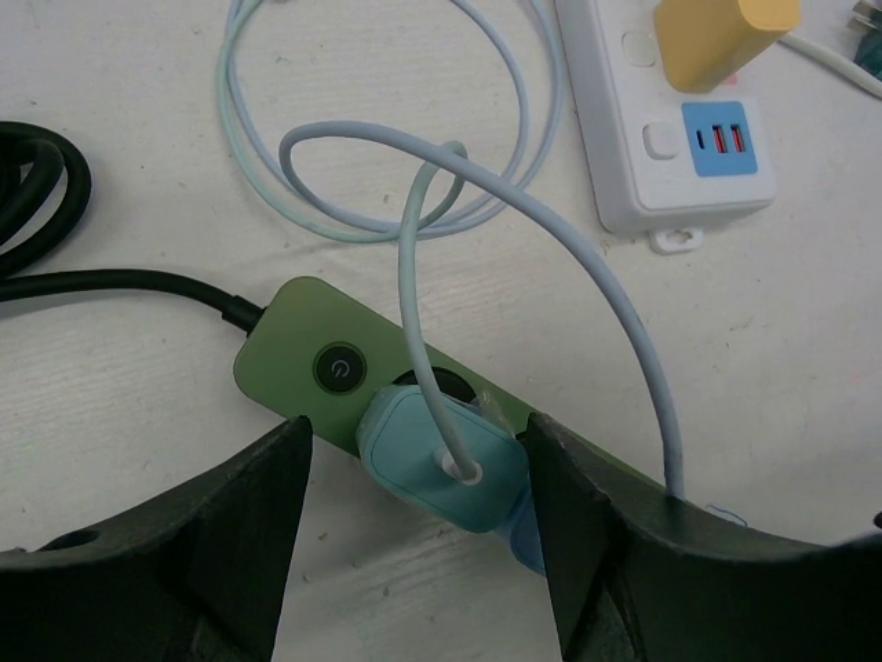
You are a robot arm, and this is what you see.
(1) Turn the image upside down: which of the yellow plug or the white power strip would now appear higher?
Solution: the white power strip
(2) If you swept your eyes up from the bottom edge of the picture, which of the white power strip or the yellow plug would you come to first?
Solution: the white power strip
